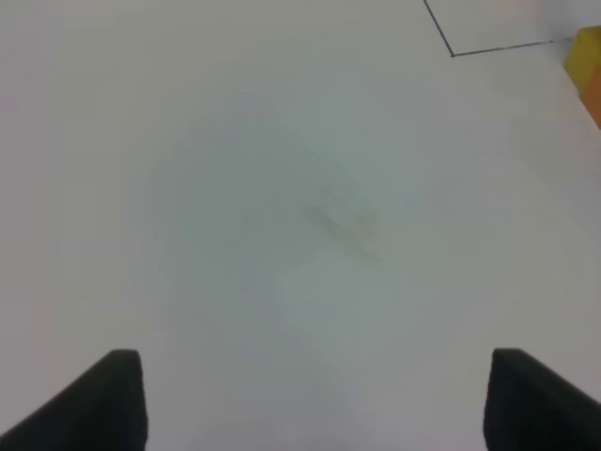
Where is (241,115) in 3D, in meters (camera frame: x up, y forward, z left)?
(0.088, 0.467, 0.047)

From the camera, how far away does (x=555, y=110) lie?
0.45m

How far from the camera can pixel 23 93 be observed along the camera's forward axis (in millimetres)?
493

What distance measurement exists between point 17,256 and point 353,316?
23.6 centimetres

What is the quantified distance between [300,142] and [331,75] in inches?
3.12

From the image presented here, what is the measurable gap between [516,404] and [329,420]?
236 mm

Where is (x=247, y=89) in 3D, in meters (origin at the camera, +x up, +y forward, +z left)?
(0.112, 0.483, 0.044)

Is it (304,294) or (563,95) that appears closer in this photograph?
(304,294)

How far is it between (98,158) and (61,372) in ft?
0.56

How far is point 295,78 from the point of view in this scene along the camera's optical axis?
488 mm

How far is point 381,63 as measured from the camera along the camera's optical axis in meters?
0.49

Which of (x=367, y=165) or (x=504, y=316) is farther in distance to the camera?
(x=367, y=165)

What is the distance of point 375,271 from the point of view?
1.246ft

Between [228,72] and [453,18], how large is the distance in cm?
21.0

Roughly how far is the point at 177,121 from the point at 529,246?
0.28 m

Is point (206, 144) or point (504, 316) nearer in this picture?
point (504, 316)

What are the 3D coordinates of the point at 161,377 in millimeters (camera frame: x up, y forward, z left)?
(-93, 345, 83)

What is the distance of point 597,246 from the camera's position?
1.255 feet

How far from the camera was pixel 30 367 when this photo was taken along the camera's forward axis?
0.35m

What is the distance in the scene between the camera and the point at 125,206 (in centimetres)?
42.0

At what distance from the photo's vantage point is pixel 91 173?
43.9cm
